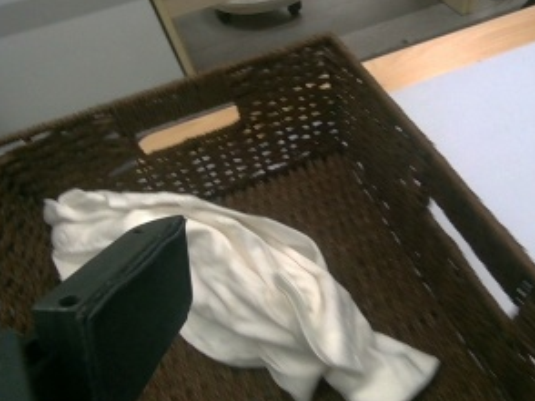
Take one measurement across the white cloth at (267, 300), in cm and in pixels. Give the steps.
True span: about 28.6 cm
Edge pixels: (64, 193), (425, 384)
Apparent span = sqrt((425 - 64)^2 + (384 - 193)^2) = 408 px
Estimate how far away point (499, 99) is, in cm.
40.6
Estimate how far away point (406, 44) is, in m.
1.547
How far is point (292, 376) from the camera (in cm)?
23.4
